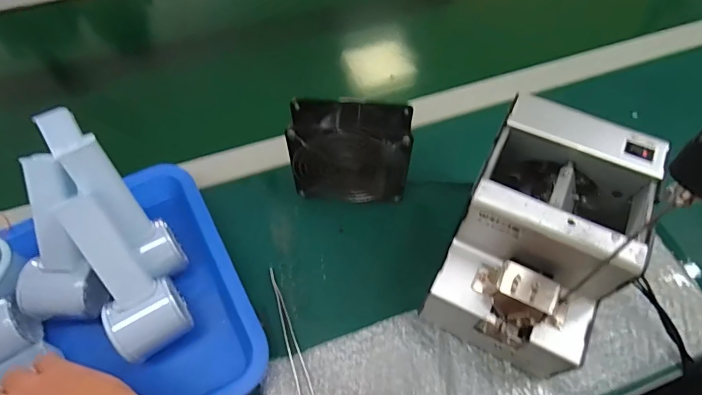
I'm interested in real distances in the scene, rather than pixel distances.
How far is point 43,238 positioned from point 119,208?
0.07 metres

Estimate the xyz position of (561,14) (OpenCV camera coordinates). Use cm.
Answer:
(41.3, -35.8, 84.2)

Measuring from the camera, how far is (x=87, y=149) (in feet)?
1.15

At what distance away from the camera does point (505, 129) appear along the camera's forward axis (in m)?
0.35

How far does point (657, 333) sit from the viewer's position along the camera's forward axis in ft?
1.31

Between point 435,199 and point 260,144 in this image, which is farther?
point 260,144

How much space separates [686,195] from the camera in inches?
9.51

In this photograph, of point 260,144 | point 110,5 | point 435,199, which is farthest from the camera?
point 110,5

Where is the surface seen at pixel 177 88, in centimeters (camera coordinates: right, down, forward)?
(-41.1, -25.8, 101.4)

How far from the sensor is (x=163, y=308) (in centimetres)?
37.1

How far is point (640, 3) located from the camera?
2.528 feet

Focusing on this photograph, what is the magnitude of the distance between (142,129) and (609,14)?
99.5cm

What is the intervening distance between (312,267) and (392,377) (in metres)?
0.13

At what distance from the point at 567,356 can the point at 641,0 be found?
29.15 inches

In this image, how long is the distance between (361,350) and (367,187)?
0.16 meters

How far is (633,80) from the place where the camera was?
1.715ft

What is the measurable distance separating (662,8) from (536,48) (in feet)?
0.69

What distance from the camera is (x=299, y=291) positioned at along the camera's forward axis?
430 mm

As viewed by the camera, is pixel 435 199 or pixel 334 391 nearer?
pixel 334 391

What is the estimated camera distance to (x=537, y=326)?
0.33 metres

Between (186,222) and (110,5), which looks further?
(110,5)

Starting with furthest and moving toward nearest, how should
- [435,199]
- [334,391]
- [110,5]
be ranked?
[110,5], [435,199], [334,391]

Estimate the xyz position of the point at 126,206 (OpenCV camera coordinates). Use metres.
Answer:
(-0.201, 0.008, 0.383)
